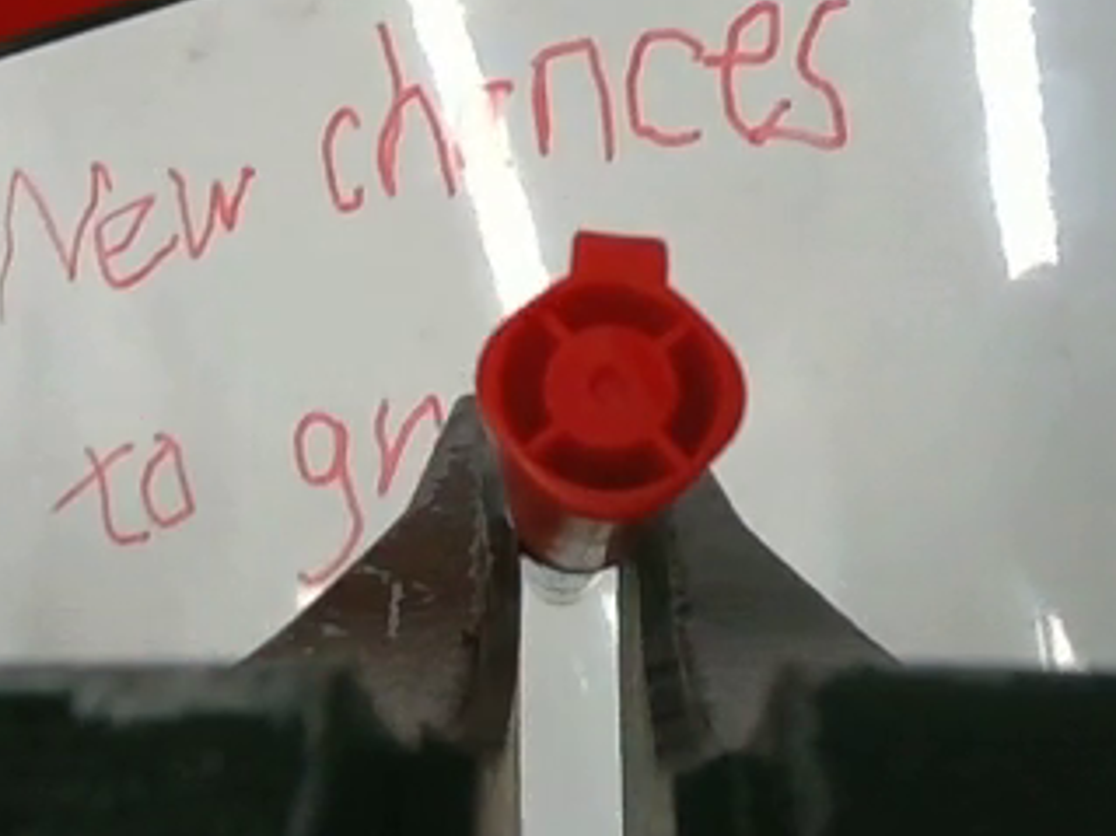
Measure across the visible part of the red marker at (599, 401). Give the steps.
True size ≈ 1.4 cm
Opposite edges: (511, 316), (687, 486)
Size in the image = √((687 − 511)² + (486 − 316)²) = 245 px
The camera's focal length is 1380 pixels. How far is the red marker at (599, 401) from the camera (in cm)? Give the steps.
Distance = focal length × true size ÷ size in the image = 1380 × 1.4 ÷ 245 = 7.9 cm
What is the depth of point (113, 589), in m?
0.371
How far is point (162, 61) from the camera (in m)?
0.362
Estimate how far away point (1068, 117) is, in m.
0.282
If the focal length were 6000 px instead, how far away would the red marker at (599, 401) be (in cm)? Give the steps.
Distance = focal length × true size ÷ size in the image = 6000 × 1.4 ÷ 245 = 34.3 cm
